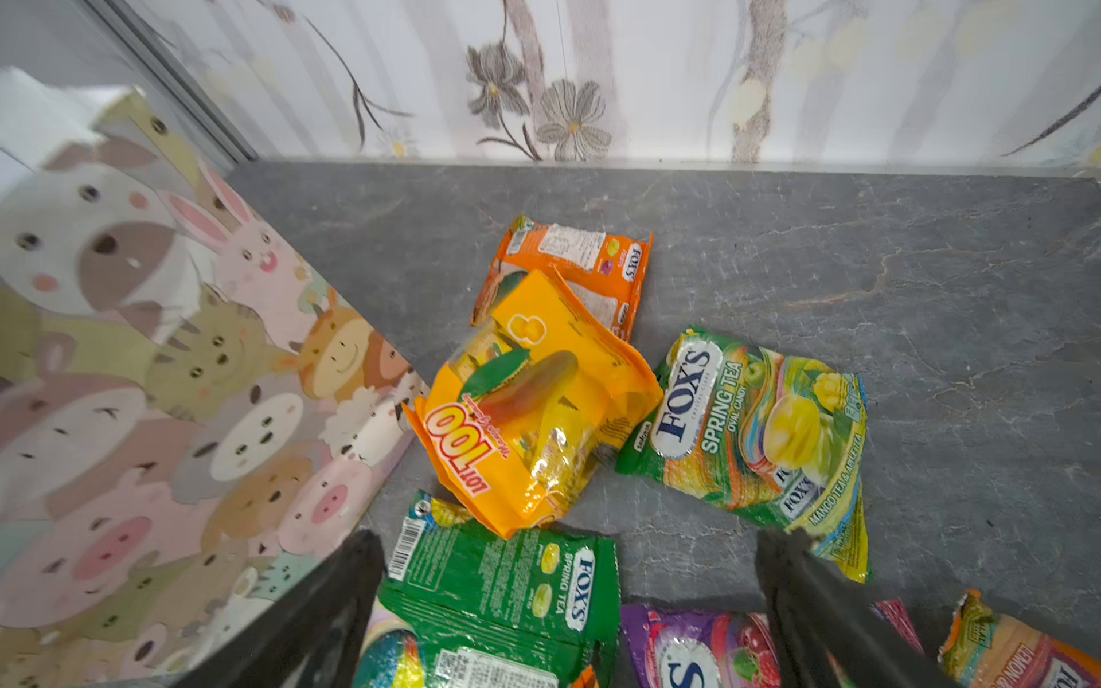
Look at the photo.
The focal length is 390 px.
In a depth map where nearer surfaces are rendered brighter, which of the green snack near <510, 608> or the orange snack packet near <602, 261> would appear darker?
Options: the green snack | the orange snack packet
the orange snack packet
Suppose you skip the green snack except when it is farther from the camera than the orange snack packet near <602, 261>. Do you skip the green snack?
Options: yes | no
yes
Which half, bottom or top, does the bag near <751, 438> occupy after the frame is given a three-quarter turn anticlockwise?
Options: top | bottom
bottom
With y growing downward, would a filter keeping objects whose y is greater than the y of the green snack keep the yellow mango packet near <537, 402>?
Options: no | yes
no
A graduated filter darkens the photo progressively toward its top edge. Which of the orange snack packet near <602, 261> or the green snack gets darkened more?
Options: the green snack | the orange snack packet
the orange snack packet
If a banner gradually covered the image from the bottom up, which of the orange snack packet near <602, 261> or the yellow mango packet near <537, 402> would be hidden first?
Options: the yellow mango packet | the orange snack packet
the yellow mango packet
